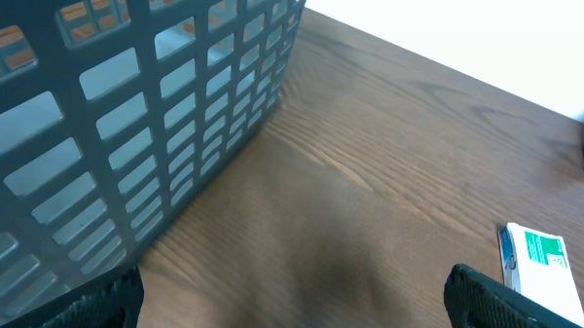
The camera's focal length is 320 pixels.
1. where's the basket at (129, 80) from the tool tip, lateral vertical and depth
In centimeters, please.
Move 6.7 centimetres left, 4.8 centimetres up and 6.4 centimetres forward.
